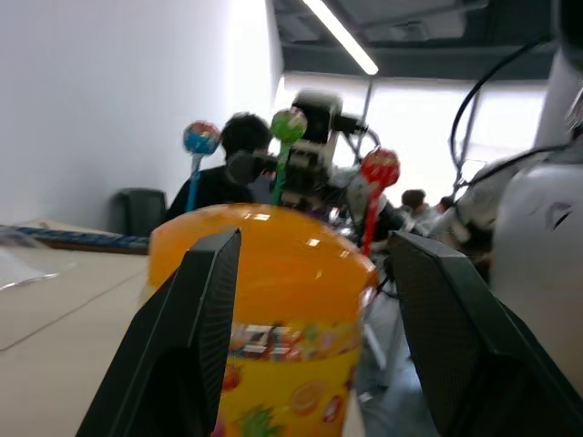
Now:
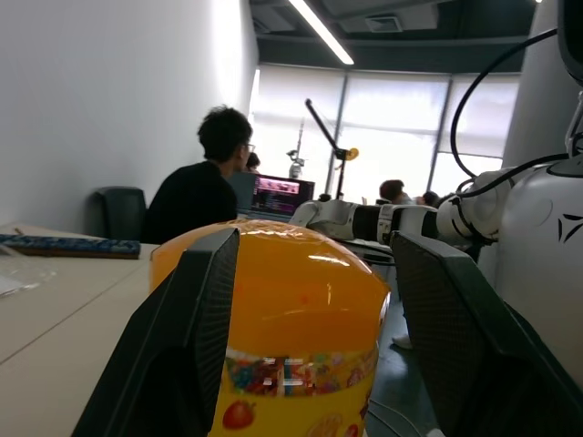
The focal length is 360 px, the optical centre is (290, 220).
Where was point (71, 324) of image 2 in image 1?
[86, 311]
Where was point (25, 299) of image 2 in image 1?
[45, 287]
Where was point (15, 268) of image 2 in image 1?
[39, 258]
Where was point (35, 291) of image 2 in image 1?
[56, 280]
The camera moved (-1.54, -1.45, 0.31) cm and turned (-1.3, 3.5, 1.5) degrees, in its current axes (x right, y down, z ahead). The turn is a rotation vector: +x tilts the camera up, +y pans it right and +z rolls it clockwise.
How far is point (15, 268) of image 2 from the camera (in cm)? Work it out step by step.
Same point in image 1: (39, 258)
Lens distortion: small
With the camera's turn undone = (39, 258) rotated by (1.3, -3.5, -1.5) degrees = (7, 258)
Parallax in y = 258 - 268 = -10 px
Pixels from centre = 258 - 220 = 38 px
Depth = (focal length · move down - pixels from centre · move ahead) / parallax = (360 · (-1.45) - 38 · 0.31) / (-10) = (-522 - 11.78) / (-10) = -533.78 / (-10) = 53.4 cm
